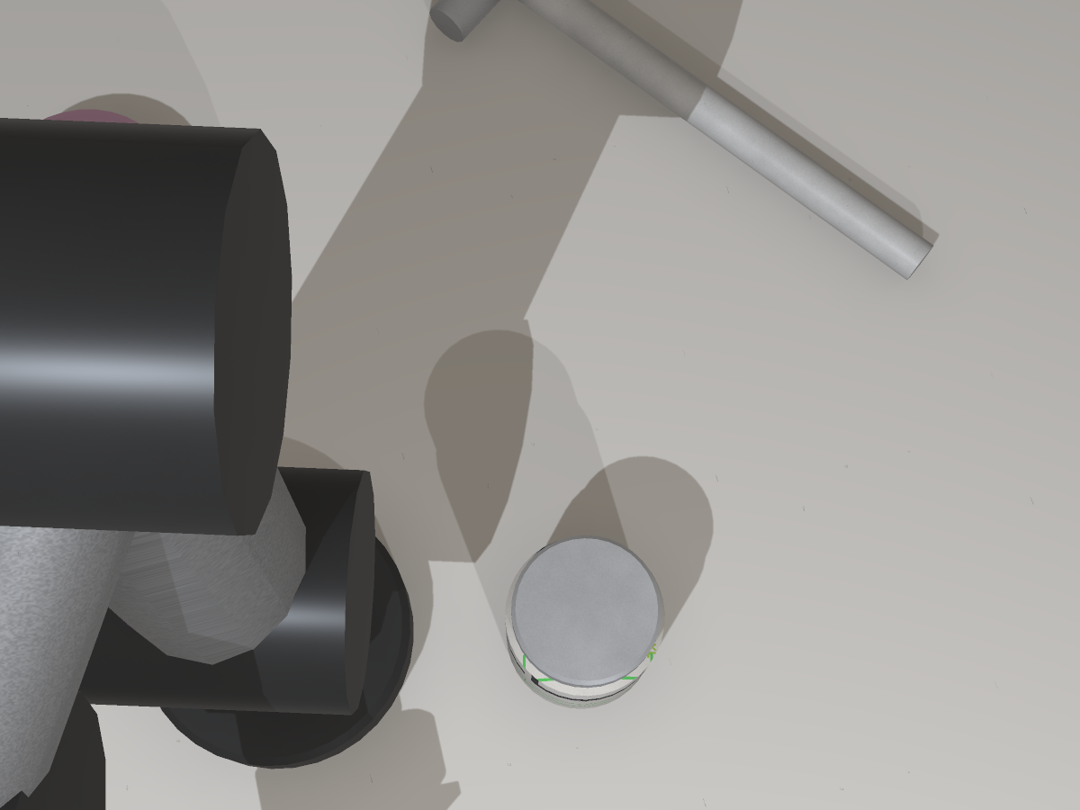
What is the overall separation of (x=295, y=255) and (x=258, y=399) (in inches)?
19.54

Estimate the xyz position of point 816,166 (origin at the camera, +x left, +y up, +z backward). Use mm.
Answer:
(-162, 140, -889)

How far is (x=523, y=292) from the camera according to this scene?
89.0cm

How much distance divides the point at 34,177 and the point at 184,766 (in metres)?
0.515

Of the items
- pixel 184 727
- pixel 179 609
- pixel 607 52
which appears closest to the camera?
pixel 179 609

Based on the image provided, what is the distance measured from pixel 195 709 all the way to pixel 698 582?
27.9 cm

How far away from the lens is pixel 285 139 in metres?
0.916

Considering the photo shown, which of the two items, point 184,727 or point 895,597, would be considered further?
point 895,597

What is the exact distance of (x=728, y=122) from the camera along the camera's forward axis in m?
0.895

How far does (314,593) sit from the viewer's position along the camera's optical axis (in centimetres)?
62.0

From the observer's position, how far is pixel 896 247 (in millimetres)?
875

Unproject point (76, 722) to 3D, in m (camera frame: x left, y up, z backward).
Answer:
(0.161, -0.110, -0.526)

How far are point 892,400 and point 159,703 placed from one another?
44.7 cm

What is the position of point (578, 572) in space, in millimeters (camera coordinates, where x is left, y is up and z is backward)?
(-19, -83, -746)

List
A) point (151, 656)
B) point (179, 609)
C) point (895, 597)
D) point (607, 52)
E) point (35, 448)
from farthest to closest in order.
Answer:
1. point (607, 52)
2. point (895, 597)
3. point (151, 656)
4. point (179, 609)
5. point (35, 448)

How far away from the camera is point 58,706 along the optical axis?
1.498 feet

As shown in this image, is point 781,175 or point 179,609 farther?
point 781,175

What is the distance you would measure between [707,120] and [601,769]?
380 mm

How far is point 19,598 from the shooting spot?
0.409 meters

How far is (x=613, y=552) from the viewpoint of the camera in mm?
749

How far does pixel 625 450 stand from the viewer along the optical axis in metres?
0.863

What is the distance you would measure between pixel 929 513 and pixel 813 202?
7.57 inches
